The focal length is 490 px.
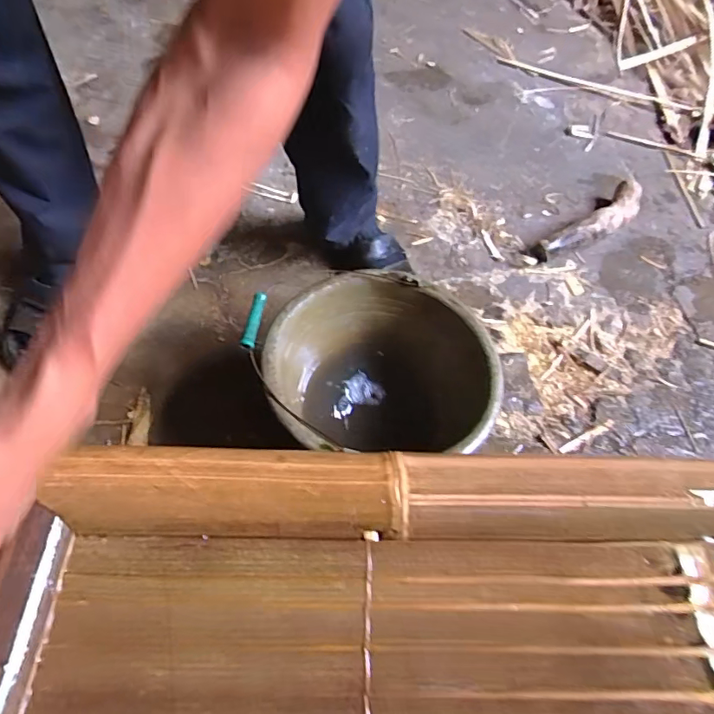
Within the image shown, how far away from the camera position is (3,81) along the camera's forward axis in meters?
0.485

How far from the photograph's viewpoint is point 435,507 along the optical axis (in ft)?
1.128

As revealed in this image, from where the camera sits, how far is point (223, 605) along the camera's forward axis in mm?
317

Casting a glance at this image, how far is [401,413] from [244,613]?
455 mm

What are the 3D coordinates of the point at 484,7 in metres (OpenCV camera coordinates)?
(0.400, -1.095, 1.532)

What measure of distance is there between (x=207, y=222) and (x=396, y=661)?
285mm

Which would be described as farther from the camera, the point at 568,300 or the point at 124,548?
the point at 568,300

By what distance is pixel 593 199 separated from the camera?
1.100 m

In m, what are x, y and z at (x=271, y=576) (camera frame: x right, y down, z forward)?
(-0.057, 0.146, 0.325)

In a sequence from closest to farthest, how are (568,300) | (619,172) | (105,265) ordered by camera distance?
(105,265) → (568,300) → (619,172)

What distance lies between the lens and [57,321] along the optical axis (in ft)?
0.846

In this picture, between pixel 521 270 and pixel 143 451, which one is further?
pixel 521 270

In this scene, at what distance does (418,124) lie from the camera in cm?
117.0

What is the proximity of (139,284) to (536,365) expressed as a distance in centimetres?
75.8

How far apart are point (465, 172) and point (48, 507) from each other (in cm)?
101.9

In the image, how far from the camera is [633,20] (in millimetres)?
1459

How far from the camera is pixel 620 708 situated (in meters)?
0.297

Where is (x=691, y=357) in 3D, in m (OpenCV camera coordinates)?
(0.615, 0.001, 0.898)

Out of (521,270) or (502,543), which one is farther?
(521,270)

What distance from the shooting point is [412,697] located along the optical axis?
0.967 feet

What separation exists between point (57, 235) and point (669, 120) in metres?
1.471

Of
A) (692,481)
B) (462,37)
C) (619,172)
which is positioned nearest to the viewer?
(692,481)

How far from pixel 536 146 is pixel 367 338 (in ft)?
2.487
